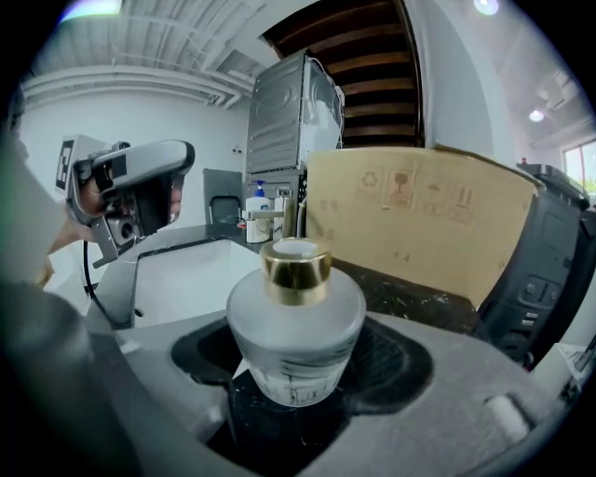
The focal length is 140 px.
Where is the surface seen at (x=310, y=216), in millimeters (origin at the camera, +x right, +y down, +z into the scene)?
(32, -57, 391)

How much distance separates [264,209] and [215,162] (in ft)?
7.40

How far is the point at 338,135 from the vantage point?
86.4 centimetres

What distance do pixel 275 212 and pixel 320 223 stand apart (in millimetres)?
124

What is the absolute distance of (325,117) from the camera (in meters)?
0.71

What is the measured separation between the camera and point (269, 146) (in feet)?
2.59

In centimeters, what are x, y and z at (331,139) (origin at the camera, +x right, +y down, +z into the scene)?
(20.7, -63.8, 79.8)

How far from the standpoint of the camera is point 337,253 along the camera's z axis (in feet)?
1.18

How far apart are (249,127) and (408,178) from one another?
44.50 inches

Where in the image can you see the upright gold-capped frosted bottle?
(296, 321)

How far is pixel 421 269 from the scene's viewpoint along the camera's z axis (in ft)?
0.77

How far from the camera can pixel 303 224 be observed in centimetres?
76.9

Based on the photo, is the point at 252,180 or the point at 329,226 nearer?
the point at 329,226

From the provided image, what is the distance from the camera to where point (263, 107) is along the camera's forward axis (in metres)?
0.75

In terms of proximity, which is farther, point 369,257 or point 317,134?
point 317,134

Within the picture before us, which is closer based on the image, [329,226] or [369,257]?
[369,257]

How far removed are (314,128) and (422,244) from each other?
802mm

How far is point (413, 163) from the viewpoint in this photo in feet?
0.64
